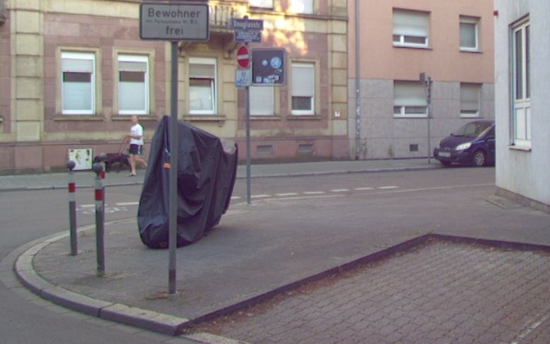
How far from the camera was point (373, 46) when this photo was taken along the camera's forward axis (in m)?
26.3

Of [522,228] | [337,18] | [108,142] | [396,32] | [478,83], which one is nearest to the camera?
[522,228]

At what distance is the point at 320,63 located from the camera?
998 inches

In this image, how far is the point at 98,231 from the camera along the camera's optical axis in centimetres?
1001

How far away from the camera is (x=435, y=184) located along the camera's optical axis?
60.2ft

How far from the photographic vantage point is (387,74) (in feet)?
87.4

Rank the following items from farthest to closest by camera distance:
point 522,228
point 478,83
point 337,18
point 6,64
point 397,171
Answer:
point 478,83
point 337,18
point 397,171
point 6,64
point 522,228

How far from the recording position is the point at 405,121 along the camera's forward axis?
2719 cm

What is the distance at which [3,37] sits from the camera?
20.1 metres

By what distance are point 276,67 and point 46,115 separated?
415 inches

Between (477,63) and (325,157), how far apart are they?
8.47 m

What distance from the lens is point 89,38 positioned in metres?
21.2

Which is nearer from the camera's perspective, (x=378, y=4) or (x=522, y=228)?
(x=522, y=228)

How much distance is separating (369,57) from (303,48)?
2.90 meters

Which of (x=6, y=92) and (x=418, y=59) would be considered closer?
(x=6, y=92)

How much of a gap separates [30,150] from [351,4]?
12.3 m

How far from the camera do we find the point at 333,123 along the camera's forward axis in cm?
2556

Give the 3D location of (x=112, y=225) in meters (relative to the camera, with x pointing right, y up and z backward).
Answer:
(-2.45, -0.77, -11.06)

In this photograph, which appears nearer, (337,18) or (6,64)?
(6,64)

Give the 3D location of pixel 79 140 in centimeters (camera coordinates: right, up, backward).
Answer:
(-571, 92, -2124)

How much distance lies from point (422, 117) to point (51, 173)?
1438cm

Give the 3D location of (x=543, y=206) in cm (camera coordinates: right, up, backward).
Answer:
(403, -51, -1046)

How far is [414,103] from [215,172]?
64.6ft
